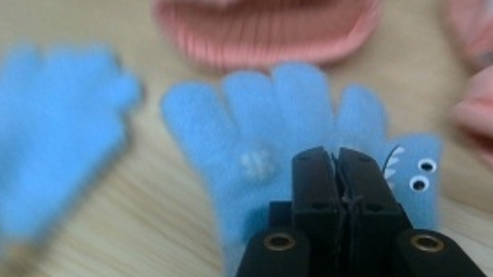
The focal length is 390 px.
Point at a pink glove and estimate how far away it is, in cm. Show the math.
Position in the image: (254, 9)
Edges: (153, 10), (378, 10)
Span in the image = 378 − 153 = 225 px
Real span ≈ 9.6 cm
Depth = focal length × real span ÷ span in the image = 390 × 9.6 ÷ 225 = 16.6 cm
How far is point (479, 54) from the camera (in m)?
0.166
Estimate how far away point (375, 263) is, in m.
0.075
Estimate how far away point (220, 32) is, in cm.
17.1
